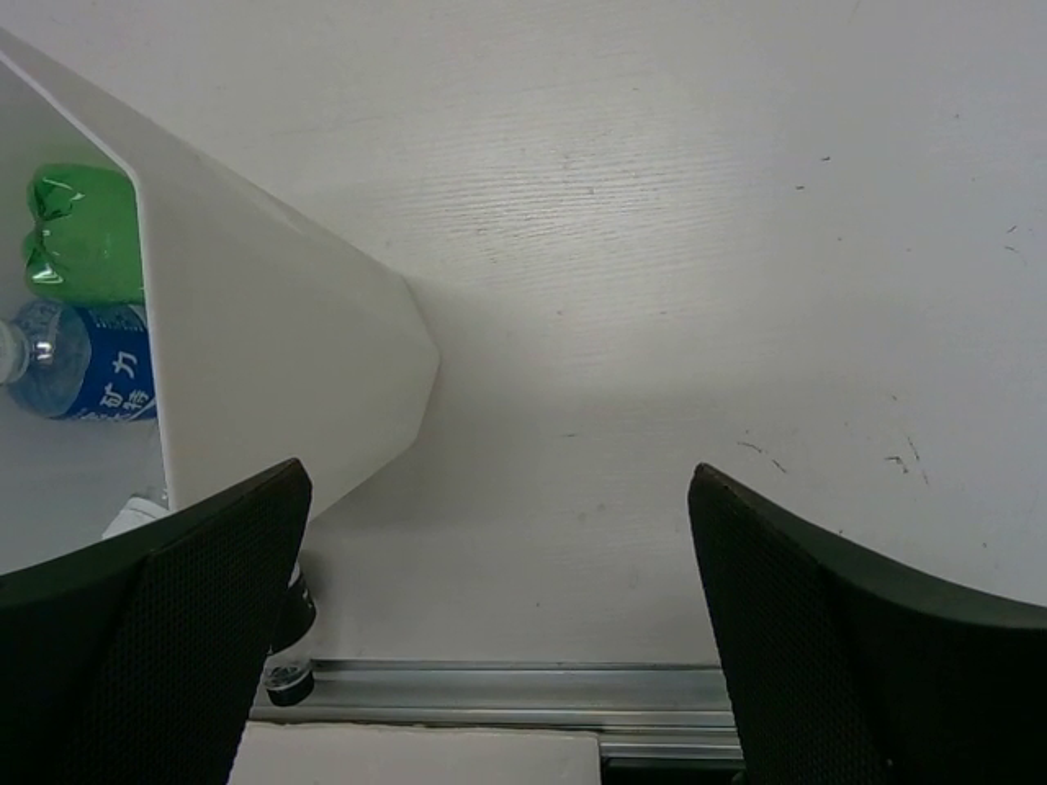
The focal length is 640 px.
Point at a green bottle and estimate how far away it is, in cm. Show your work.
Location: (82, 252)
Edge pixels: (83, 165), (83, 305)
Span in pixels = 305 - 165 = 140 px
Actual span ~ 6.1 cm
Depth = focal length * actual span / span in pixels = 640 * 6.1 / 140 = 27.9 cm
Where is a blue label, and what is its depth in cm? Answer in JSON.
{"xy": [118, 391], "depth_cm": 31.4}
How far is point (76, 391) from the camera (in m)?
0.297
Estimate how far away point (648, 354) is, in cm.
41.0
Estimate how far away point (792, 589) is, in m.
0.092
